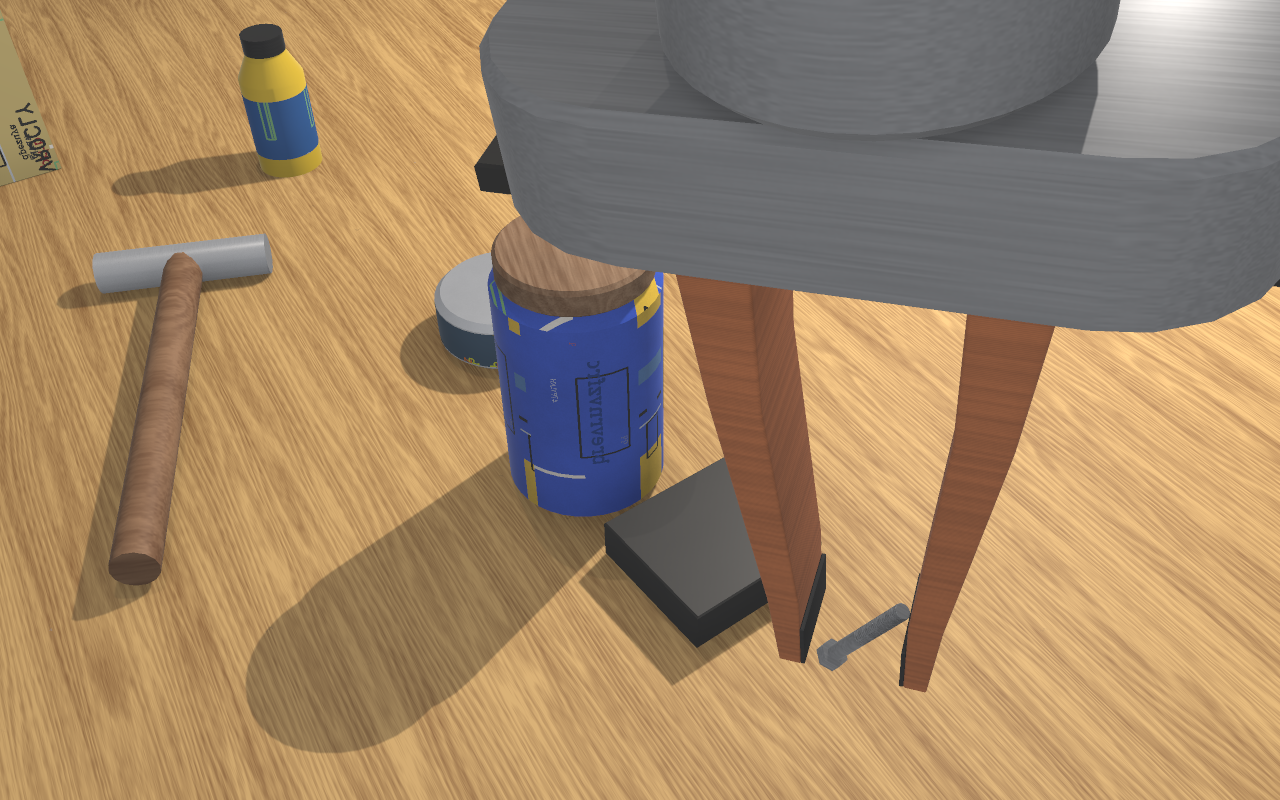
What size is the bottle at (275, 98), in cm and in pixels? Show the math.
Physical span ≈ 11.1 cm
Edges: (257, 24), (295, 175)
Apparent span = √((295 − 257)² + (175 − 24)²) = 156 px
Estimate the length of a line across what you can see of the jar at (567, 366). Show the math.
Physical span ≈ 8.2 cm
Edges: (498, 367), (663, 365)
Apparent span = √((663 − 498)² + (367 − 365)²) = 165 px
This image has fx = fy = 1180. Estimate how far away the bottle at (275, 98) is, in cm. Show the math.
Depth = focal length × physical span ÷ apparent span = 1180 × 11.1 ÷ 156 = 84.0 cm
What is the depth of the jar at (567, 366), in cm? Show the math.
Depth = focal length × physical span ÷ apparent span = 1180 × 8.2 ÷ 165 = 58.6 cm
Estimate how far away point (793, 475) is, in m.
0.235
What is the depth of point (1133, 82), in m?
0.144
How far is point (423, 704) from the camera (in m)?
0.548
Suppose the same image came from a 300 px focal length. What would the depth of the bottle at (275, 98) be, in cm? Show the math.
Depth = focal length × physical span ÷ apparent span = 300 × 11.1 ÷ 156 = 21.3 cm
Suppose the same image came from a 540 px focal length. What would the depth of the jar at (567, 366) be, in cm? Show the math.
Depth = focal length × physical span ÷ apparent span = 540 × 8.2 ÷ 165 = 26.8 cm
